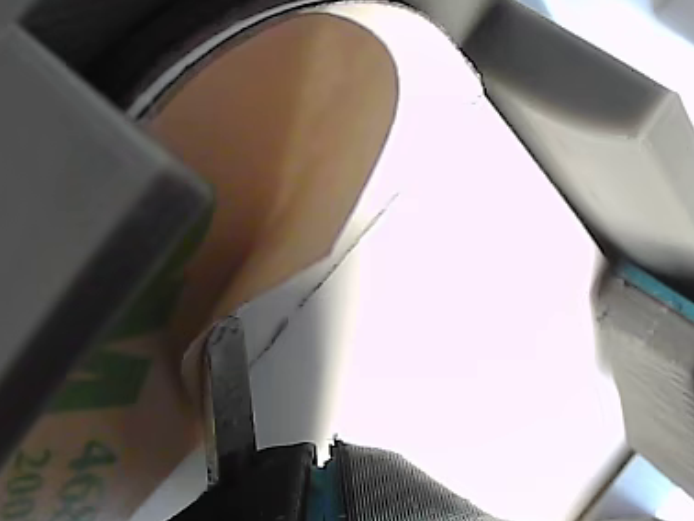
quick q: point column 61, row 430 farther from cam than point column 144, row 222?
Answer:
Yes.
What's the extra depth of point column 441, row 397 beyond point column 595, row 129? Measure in inches.
Answer:
1.2
What's the range from the camera to point column 612, row 492? Measure in inches.
Answer:
7.9
What is the Euclidean distance between point column 535, row 55 and point column 647, row 134? Measure in inches.
Answer:
0.6
